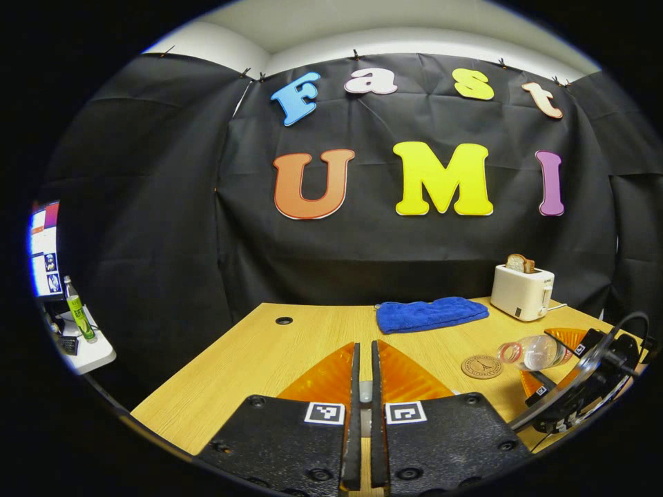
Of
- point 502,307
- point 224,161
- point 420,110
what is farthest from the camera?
point 224,161

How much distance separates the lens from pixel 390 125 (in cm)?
65.7

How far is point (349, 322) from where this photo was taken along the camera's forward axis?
58.1cm

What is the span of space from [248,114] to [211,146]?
0.259m

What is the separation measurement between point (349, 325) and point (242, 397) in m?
0.370

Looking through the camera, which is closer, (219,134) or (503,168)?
(503,168)

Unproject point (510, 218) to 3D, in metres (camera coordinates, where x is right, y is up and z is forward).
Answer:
(0.592, 0.122, 0.558)

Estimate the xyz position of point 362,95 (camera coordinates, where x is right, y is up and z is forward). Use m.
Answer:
(0.091, 0.704, 0.686)

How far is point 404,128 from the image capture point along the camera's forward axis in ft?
2.117

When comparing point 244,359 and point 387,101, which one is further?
point 387,101

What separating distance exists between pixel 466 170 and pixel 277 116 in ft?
2.621

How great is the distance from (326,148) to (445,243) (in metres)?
0.562

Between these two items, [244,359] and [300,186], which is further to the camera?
[300,186]

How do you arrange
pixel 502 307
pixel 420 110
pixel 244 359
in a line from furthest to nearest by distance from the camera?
pixel 420 110 → pixel 502 307 → pixel 244 359

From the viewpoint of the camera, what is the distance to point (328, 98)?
2.389ft

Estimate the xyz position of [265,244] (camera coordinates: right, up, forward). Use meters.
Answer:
(-0.234, 0.016, 0.757)

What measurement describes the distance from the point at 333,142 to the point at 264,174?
0.289 m

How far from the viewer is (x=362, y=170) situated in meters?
0.693

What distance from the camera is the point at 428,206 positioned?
641mm

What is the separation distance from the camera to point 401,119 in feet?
2.117

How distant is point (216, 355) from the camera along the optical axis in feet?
1.264

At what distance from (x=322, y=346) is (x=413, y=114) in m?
0.889

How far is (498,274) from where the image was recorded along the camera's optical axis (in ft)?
1.786
